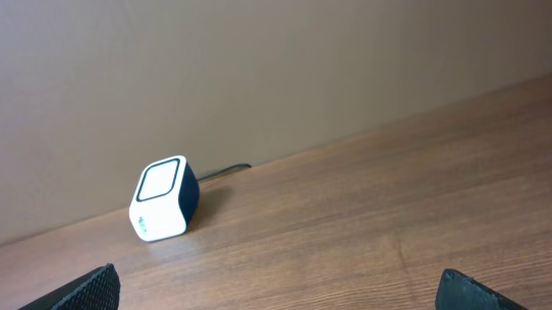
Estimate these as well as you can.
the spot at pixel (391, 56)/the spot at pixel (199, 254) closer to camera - The spot at pixel (199, 254).
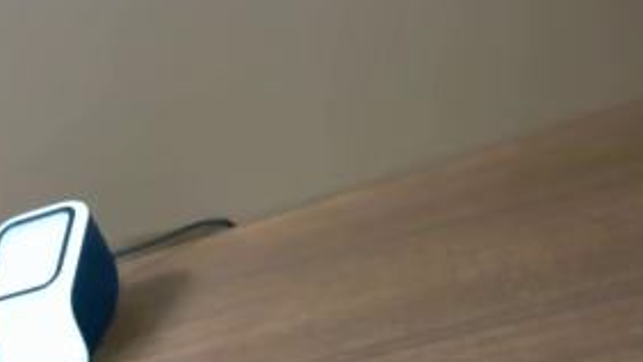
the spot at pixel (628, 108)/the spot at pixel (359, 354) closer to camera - The spot at pixel (359, 354).
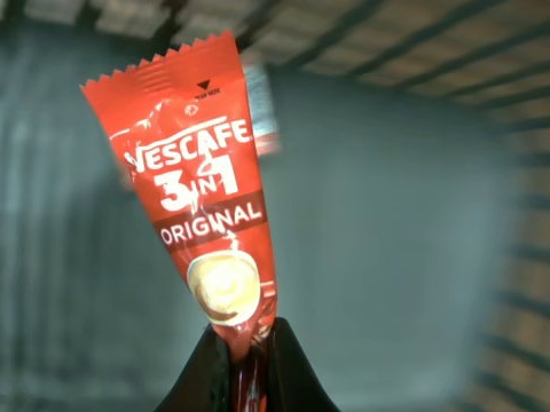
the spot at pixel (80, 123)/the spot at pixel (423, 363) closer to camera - The spot at pixel (80, 123).
